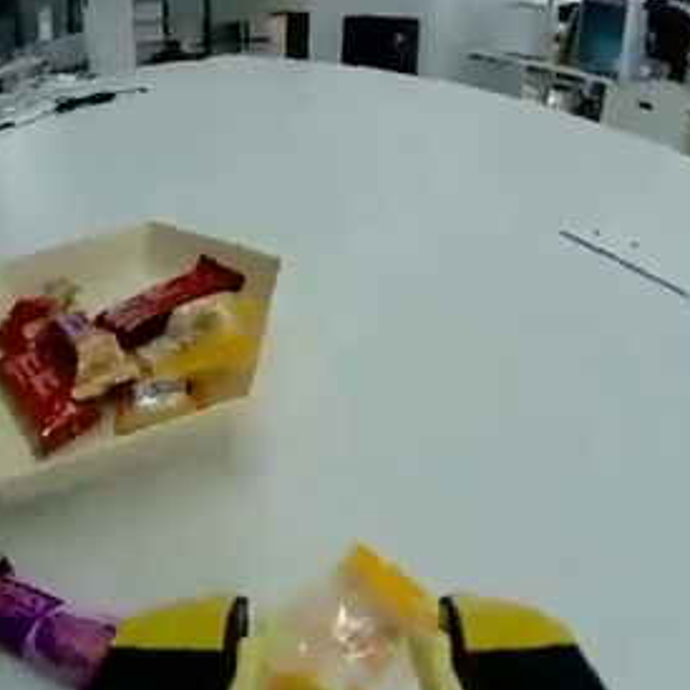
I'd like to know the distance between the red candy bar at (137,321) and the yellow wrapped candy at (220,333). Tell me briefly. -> roughly 0.064 meters
